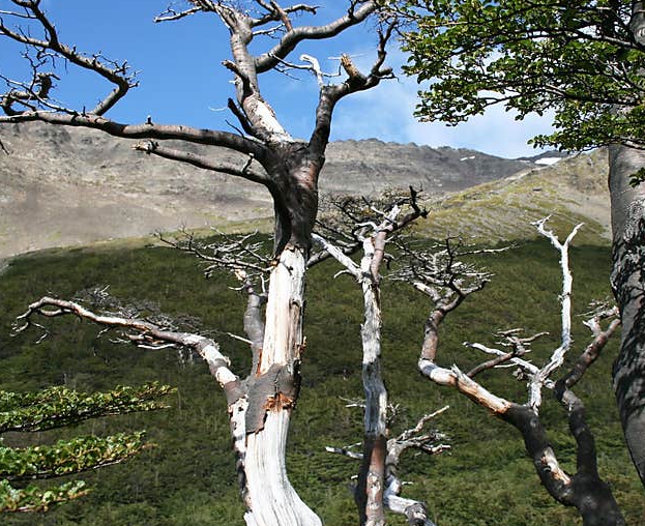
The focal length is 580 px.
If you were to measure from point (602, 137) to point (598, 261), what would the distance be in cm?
3524

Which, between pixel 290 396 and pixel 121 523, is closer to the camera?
pixel 290 396

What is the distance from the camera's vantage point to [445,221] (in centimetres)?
4485

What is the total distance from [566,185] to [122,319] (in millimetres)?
61599

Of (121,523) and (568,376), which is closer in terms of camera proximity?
(568,376)

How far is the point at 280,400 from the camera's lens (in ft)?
16.4

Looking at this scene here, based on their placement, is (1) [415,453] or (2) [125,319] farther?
(1) [415,453]

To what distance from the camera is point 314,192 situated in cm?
584

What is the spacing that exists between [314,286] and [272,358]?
24220 mm

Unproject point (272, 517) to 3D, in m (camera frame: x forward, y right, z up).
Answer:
(4.62, -0.40, -2.06)

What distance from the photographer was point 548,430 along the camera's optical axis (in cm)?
1901

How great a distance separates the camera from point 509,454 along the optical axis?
18.0m

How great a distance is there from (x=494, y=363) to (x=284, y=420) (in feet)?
16.7

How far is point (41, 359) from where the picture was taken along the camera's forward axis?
22.0 meters

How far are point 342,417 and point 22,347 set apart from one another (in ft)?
43.2

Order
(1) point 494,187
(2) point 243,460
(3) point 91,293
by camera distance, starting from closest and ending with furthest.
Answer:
(2) point 243,460, (3) point 91,293, (1) point 494,187

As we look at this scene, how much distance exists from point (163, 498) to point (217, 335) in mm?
8362

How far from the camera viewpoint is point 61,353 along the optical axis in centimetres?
2243

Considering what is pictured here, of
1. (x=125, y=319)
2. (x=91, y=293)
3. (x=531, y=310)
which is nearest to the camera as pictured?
(x=125, y=319)

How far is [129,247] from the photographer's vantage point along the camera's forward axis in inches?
1465

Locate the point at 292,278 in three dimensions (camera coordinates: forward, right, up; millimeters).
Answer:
(5569, -288, -148)

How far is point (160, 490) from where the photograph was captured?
16101 millimetres

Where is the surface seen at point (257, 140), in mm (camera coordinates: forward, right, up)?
(5908, -653, 1217)
